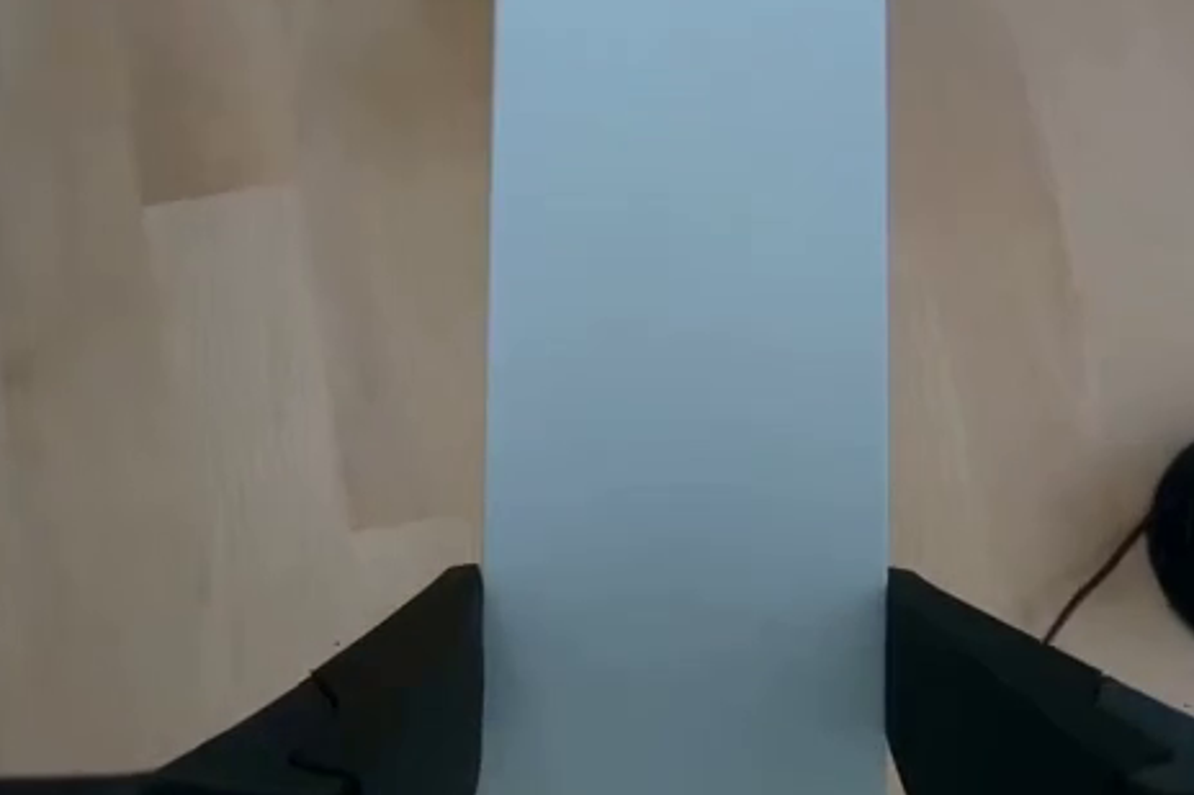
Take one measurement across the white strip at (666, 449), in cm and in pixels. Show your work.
Physical size ≈ 4.9 cm
Edge pixels: (490, 447), (883, 452)
Apparent size = √((883 - 490)² + (452 - 447)²) = 393 px
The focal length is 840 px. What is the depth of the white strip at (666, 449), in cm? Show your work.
Distance from the camera = focal length · physical size / apparent size = 840 · 4.9 / 393 = 10.5 cm
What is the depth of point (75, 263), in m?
0.232
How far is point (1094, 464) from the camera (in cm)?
24.6
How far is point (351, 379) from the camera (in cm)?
23.3
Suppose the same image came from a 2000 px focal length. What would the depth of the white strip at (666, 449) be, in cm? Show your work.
Distance from the camera = focal length · physical size / apparent size = 2000 · 4.9 / 393 = 24.9 cm
